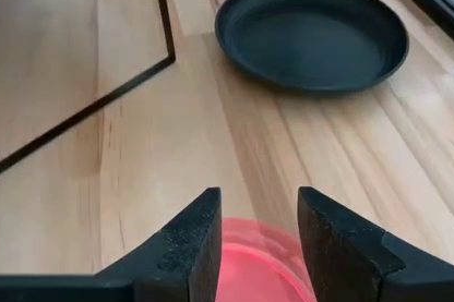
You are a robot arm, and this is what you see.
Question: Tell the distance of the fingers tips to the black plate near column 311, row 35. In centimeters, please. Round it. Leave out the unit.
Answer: 31

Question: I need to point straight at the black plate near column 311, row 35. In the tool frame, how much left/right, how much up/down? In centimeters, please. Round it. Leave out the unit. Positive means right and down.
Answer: (8, -3)

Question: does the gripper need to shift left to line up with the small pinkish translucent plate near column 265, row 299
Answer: no

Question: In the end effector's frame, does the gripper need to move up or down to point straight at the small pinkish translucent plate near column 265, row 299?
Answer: down

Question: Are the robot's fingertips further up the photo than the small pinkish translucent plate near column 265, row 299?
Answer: yes

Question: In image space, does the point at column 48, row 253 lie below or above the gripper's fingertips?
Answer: below

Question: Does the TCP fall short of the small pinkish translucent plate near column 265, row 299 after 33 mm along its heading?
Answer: yes

